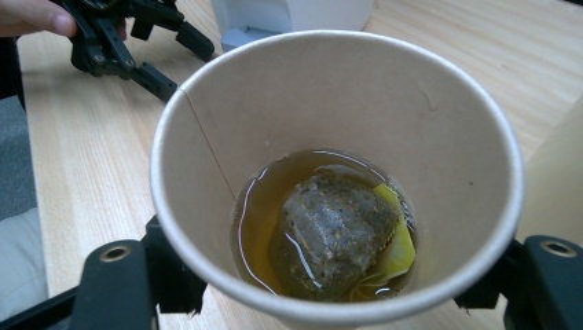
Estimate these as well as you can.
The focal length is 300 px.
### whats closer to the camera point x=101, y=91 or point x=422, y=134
point x=422, y=134

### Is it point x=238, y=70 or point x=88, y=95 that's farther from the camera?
point x=88, y=95

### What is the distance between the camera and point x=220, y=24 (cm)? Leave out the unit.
33.1

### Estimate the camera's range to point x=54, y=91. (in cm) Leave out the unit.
31.1

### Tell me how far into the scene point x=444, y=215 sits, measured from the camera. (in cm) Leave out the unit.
9.0

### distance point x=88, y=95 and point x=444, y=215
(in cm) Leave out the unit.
34.3

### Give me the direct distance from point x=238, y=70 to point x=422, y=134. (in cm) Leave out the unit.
6.2

